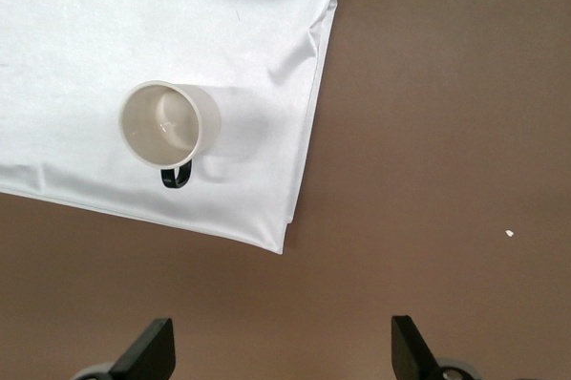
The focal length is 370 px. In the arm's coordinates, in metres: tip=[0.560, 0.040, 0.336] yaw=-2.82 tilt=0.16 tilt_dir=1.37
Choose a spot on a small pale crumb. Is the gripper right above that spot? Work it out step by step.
Small pale crumb: pixel (509, 234)
Spot straight below the gripper: (317, 167)
Offset right in the image ≈ 0.259 m
Offset up in the image ≈ -0.092 m
Image right, in the arm's axes = (cos(yaw), sin(yaw)) = (cos(-2.82), sin(-2.82)) = (-0.949, -0.316)
Image up, in the arm's axes = (-sin(yaw), cos(yaw)) = (0.316, -0.949)
Move = offset right × image right + offset up × image up = 0.259 × (-0.949, -0.316) + (-0.092) × (0.316, -0.949) = (-0.275, 0.005) m
Goal = tip + move = (0.560, 0.040) + (-0.275, 0.005) = (0.285, 0.045) m
Length of the move = √((-0.275)² + 0.005²) = 0.275 m
Lined up (within 0.02 m)? 0.275 ≥ 0.02, so no
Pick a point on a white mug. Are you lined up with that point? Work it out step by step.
White mug: pixel (169, 123)
Spot straight below the gripper: (317, 167)
Offset right in the image ≈ -0.193 m
Offset up in the image ≈ 0.060 m
Image right, in the arm's axes = (cos(yaw), sin(yaw)) = (cos(-2.82), sin(-2.82)) = (-0.949, -0.316)
Image up, in the arm's axes = (-sin(yaw), cos(yaw)) = (0.316, -0.949)
Move = offset right × image right + offset up × image up = -0.193 × (-0.949, -0.316) + 0.060 × (0.316, -0.949) = (0.202, 0.004) m
Goal = tip + move = (0.560, 0.040) + (0.202, 0.004) = (0.762, 0.044) m
Length of the move = √(0.202² + 0.004²) = 0.202 m
Lined up (within 0.02 m)? 0.202 ≥ 0.02, so no
